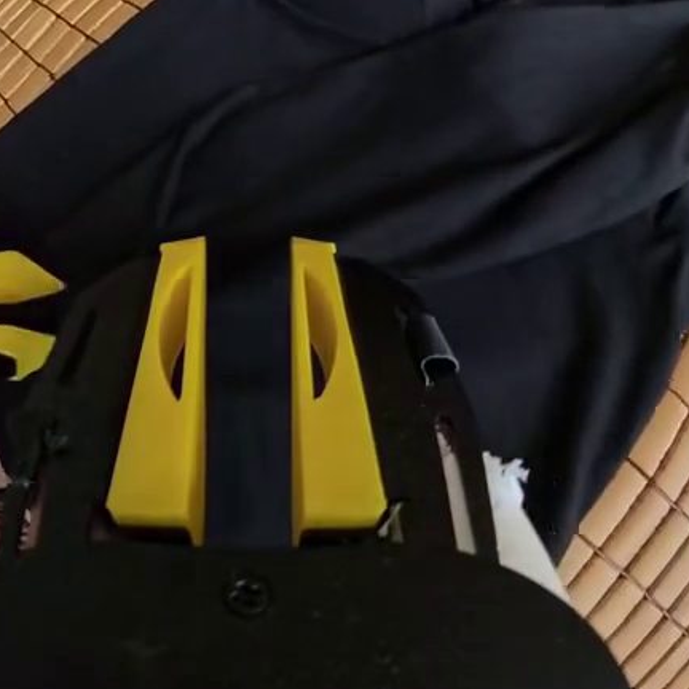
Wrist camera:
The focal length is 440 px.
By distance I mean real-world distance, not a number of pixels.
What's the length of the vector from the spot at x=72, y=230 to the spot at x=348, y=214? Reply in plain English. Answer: In the real scene, the spot at x=72, y=230 and the spot at x=348, y=214 are separated by 0.167 metres, point to point.
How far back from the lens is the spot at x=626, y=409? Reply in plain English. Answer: The spot at x=626, y=409 lies at roughly 0.212 metres from the camera.
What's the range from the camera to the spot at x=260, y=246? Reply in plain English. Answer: The spot at x=260, y=246 sits 0.226 metres from the camera.
